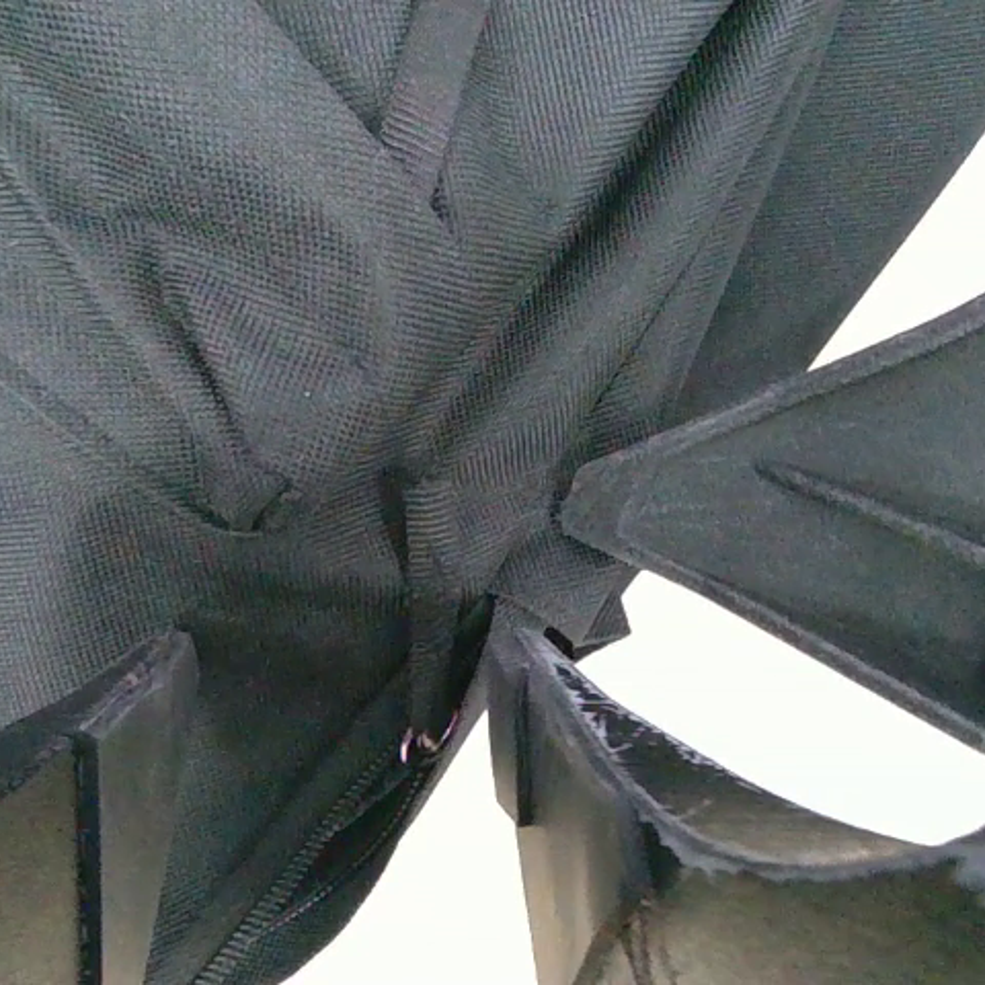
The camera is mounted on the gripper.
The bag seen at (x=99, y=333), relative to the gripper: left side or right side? left
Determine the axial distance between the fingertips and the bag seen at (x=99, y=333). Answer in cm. around 2.5 centimeters
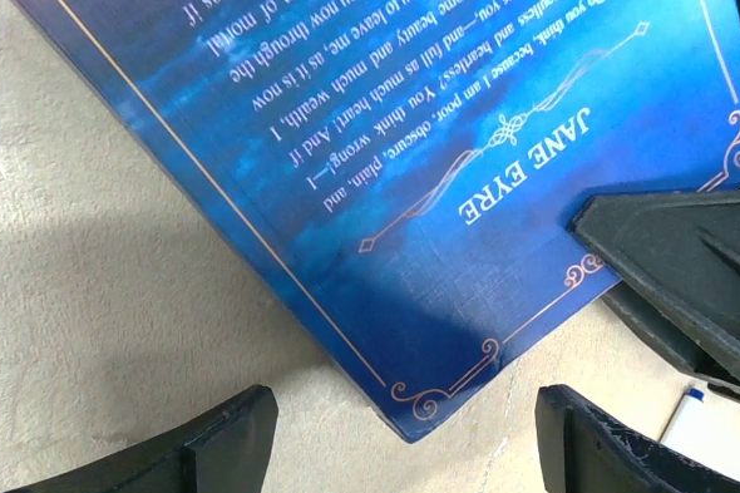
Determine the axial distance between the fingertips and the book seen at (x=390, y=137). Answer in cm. around 3.1 centimeters
